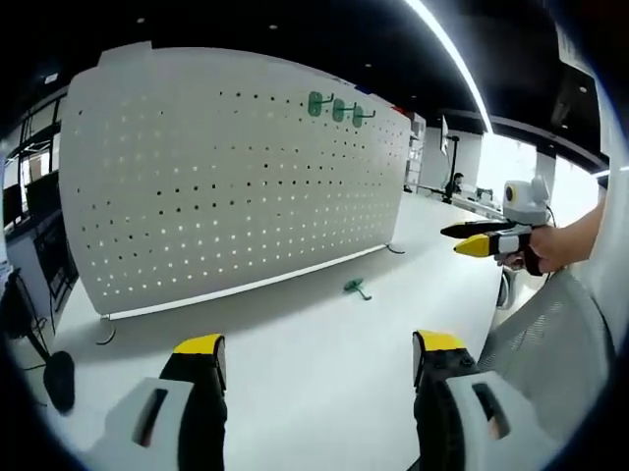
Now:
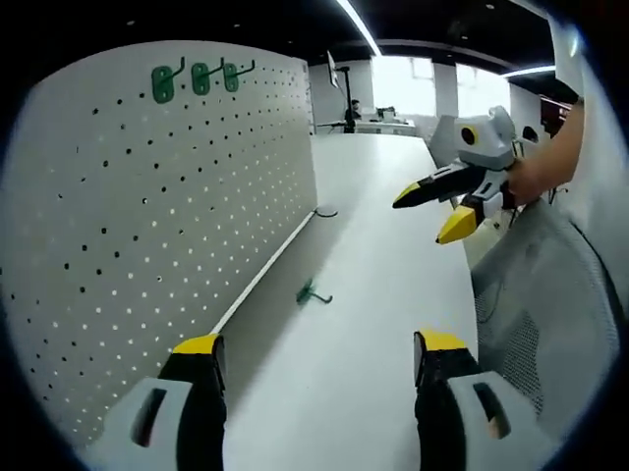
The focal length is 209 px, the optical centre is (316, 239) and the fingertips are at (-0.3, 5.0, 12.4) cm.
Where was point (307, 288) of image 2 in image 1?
[355, 283]
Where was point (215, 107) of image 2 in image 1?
[343, 133]
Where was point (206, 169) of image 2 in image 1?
[322, 173]
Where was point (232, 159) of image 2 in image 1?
[342, 174]
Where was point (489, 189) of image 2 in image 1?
[509, 232]
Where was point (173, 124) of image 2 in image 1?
[314, 131]
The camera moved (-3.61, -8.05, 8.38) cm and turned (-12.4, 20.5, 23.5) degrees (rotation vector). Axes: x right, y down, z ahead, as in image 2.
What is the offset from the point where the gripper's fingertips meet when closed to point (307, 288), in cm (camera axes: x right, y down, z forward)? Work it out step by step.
In image 1: (355, 283)
Lens distortion: small
Without the rotation = (355, 283) rotated by (12.4, -20.5, -23.5) degrees = (286, 234)
Disparity in y = 234 - 288 = -54 px
Pixels from centre = 234 - 239 = -5 px
Depth = (focal length × move down - pixels from centre × move ahead) / disparity = (209 × (-8.05) - (-5) × 8.38) / (-54) = (-1682.45 - (-41.9)) / (-54) = -1640.55 / (-54) = 30.4 cm
Right of the camera ≈ -1.5 cm
Down from the camera ≈ 7.3 cm
From the fingertips = (right, down, depth) - fingertips = (-1.5, 7.3, 30.4) - (-0.3, 5.0, 12.4) = (-1.2, 2.3, 18.0) cm
Between the fingers? no
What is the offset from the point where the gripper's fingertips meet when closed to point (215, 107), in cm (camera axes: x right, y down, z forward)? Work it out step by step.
In image 1: (343, 133)
Lens distortion: too large to triangulate
Estimated depth ≈ 19.3 cm
Right of the camera ≈ -12.3 cm
Down from the camera ≈ -16.1 cm
From the fingertips = (right, down, depth) - fingertips = (-12.3, -16.1, 19.3) - (-0.3, 5.0, 12.4) = (-12.0, -21.1, 6.9) cm
Between the fingers? no
